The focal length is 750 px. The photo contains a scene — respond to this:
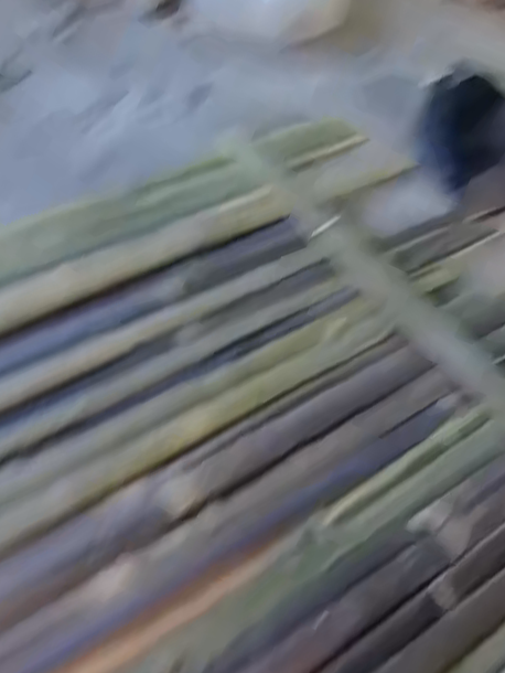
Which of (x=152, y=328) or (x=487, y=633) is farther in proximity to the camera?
(x=152, y=328)

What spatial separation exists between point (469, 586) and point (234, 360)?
304 millimetres

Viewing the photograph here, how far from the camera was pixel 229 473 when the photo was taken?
26.91 inches

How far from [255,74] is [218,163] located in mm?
278

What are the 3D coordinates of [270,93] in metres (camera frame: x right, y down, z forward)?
(0.029, -0.382, 1.171)

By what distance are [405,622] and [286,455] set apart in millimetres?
176

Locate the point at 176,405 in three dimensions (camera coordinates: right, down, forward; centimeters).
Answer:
(-7.4, 6.7, 73.9)

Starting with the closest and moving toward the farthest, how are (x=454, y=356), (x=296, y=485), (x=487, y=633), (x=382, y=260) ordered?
1. (x=487, y=633)
2. (x=296, y=485)
3. (x=454, y=356)
4. (x=382, y=260)

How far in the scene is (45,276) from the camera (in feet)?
2.82

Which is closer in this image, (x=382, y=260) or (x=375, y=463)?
(x=375, y=463)

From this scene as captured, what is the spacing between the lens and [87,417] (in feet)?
2.41

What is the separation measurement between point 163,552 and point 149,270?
344 millimetres

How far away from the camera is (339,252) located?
0.88 meters

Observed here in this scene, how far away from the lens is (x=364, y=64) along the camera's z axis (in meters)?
1.13

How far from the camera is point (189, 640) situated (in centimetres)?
60.8

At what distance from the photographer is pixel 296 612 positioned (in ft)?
2.06

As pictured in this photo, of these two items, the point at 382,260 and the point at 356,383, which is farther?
the point at 382,260

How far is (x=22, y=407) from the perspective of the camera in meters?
0.74

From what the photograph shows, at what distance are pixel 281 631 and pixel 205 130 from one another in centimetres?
80.3

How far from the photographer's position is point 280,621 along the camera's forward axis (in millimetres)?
624

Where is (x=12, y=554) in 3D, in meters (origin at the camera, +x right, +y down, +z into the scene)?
(-0.200, 0.182, 0.637)

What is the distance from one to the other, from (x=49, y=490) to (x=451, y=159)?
724 mm

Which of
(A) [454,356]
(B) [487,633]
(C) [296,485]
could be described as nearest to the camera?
(B) [487,633]
